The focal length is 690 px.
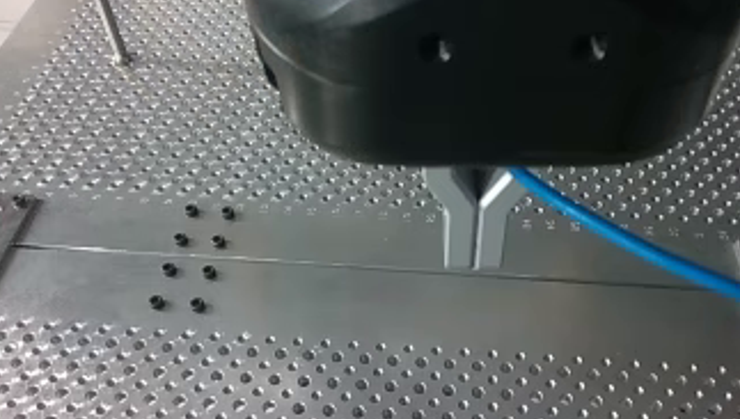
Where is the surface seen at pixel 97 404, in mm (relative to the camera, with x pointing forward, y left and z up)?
(479, 181, -130)

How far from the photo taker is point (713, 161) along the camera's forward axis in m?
0.607

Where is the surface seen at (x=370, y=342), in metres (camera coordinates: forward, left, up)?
(0.501, 0.000, -0.096)

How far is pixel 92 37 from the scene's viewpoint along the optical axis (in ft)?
2.470

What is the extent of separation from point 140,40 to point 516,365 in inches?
20.38

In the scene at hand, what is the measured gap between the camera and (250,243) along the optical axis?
0.565 m

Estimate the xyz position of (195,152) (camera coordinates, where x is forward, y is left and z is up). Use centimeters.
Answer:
(63.6, 15.5, 5.1)

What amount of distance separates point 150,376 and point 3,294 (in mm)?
142

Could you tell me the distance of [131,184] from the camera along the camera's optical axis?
2.009ft

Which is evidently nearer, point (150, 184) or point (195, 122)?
point (150, 184)

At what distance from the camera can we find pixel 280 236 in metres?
0.568

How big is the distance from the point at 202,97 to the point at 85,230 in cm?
17.7

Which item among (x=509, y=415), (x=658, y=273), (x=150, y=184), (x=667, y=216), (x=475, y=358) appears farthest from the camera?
(x=150, y=184)

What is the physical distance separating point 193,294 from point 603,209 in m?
0.338

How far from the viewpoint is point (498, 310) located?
1.687ft

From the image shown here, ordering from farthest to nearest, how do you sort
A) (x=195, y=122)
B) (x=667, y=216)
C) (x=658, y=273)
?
(x=195, y=122)
(x=667, y=216)
(x=658, y=273)

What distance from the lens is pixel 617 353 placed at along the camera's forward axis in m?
0.487

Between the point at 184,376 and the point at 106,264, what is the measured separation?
0.403ft

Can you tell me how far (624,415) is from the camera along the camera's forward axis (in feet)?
1.494

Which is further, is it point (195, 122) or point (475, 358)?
point (195, 122)

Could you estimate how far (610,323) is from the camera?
1.650ft

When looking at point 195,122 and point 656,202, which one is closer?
point 656,202

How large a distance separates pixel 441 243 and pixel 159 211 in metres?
0.234
